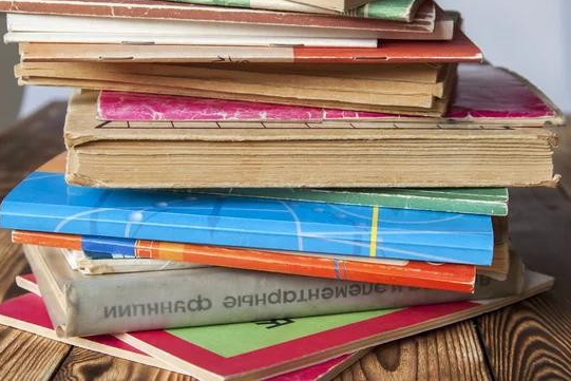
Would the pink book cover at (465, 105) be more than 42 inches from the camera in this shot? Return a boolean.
False
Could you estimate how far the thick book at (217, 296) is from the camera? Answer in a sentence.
From the lens, the thick book at (217, 296) is about 21.6 inches away.
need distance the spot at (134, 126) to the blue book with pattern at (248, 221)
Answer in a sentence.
A string stretched from the spot at (134, 126) to the blue book with pattern at (248, 221) would measure 2.5 inches.
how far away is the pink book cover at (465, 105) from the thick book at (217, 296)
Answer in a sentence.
The direct distance between the thick book at (217, 296) and the pink book cover at (465, 105) works out to 5.6 inches.
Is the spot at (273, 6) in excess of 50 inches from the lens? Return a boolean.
False
